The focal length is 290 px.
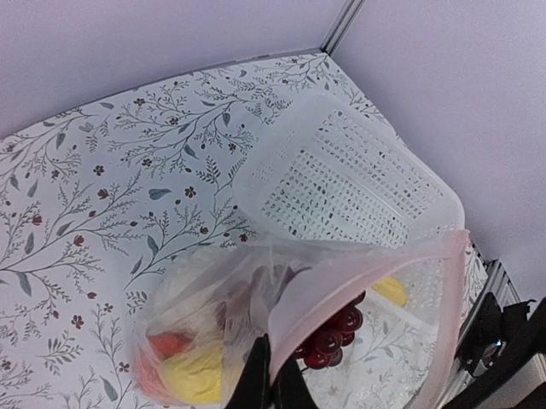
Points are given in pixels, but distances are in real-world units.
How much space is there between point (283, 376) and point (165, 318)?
0.28 meters

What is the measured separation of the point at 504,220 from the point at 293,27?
2.198 ft

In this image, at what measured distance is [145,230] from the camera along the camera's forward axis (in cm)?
36.0

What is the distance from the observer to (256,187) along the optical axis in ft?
1.44

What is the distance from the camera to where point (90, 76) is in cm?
38.0

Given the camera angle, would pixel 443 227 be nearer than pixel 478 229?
Yes

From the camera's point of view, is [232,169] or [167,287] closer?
[167,287]

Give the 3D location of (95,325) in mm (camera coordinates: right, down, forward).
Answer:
(-211, 150, 287)

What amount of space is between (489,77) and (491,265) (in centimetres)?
45.9

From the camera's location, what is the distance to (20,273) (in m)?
0.27

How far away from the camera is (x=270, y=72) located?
1.887 feet

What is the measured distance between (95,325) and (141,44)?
41.9cm

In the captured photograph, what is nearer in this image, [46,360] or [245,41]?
[46,360]

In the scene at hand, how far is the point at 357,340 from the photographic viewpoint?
15.02 inches

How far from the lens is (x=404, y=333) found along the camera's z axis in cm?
40.4

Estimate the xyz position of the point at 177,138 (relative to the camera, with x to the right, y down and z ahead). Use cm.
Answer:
(-14.7, -9.8, 43.5)

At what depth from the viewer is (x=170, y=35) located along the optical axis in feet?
1.36
